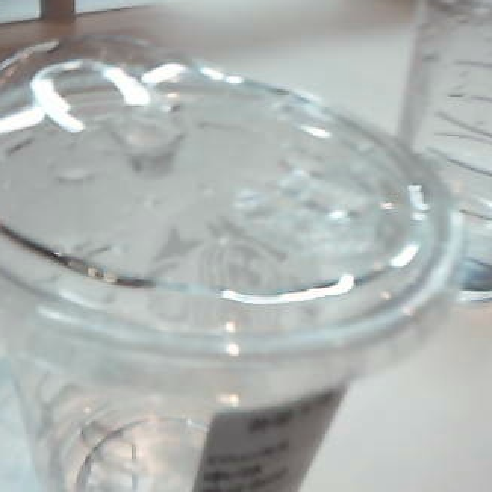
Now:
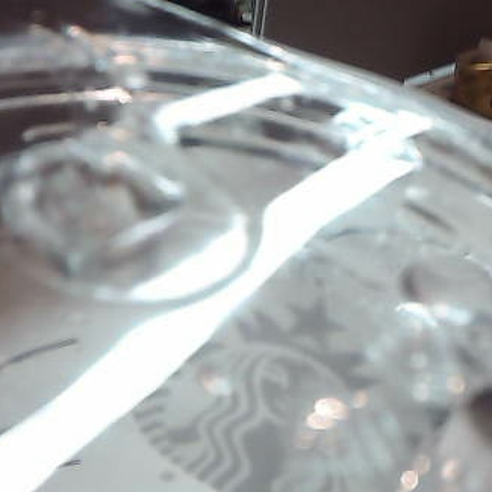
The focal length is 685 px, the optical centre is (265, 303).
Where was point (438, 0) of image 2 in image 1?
out of view
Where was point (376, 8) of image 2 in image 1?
out of view
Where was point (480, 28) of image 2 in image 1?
out of view
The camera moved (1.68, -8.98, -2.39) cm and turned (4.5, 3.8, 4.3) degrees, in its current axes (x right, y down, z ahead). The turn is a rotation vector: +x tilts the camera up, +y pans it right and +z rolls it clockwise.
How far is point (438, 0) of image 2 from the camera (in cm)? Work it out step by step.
Same point in image 1: out of view, so can't triangulate
Estimated depth ≈ 89.6 cm
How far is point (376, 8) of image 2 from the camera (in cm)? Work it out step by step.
Same point in image 1: out of view, so can't triangulate
Estimated depth ≈ 78.8 cm
